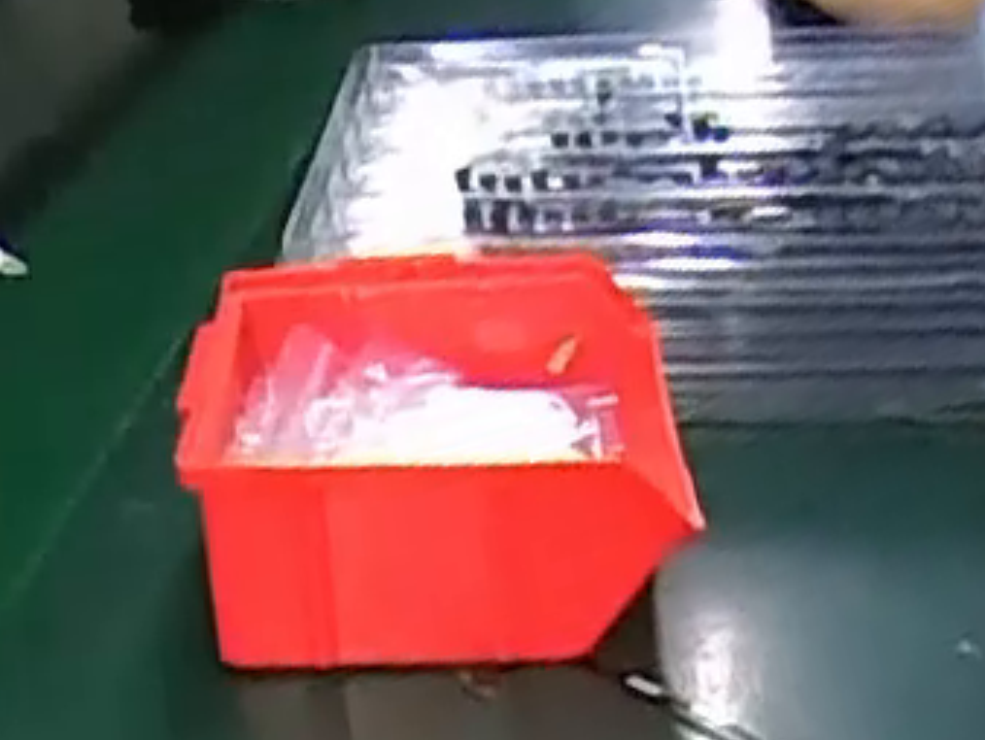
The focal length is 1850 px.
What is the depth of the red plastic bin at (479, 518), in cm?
54.0
